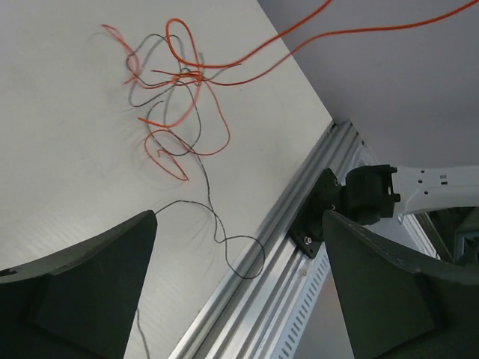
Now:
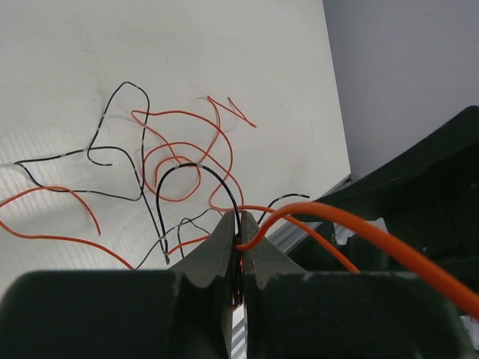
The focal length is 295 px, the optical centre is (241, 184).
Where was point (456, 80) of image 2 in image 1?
out of view
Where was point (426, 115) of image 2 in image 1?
[378, 38]
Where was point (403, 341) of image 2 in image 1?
on the gripper
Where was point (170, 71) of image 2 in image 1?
[132, 106]
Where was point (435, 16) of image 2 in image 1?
out of view
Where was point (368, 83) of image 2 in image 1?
[315, 31]
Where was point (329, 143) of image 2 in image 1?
[300, 101]
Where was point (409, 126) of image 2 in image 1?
[367, 54]
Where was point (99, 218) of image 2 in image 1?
hidden
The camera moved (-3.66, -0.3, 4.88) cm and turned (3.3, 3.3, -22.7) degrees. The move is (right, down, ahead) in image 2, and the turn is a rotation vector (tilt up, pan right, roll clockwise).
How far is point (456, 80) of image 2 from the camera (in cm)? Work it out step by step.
Same point in image 1: out of view, so can't triangulate
Depth by eye ≈ 55.3 cm
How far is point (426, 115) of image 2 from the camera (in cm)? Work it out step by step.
Same point in image 1: (378, 38)
Lens distortion: small
Without the rotation = (378, 38) rotated by (-3.3, -3.3, 22.7) degrees = (396, 119)
Parallax in x = 396 - 426 = -30 px
Pixels from centre = 396 - 241 = 155 px
Depth = (focal length · move right - pixels from centre · move ahead) / parallax = (295 · (-3.66) - 155 · 4.88) / (-30) = (-1079.7 - 756.4) / (-30) = -1836.1 / (-30) = 61.2 cm
